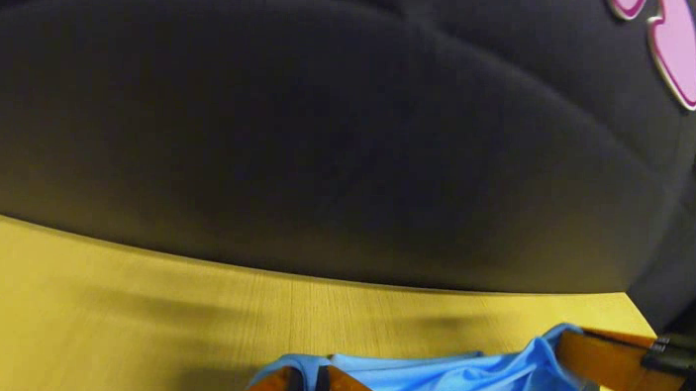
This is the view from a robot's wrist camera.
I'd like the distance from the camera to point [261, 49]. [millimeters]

129 mm

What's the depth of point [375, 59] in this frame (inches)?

5.4 in

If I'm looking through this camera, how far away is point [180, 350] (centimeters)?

18.3 cm

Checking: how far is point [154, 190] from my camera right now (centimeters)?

18.5 cm

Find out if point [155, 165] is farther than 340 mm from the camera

No

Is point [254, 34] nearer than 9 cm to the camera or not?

No

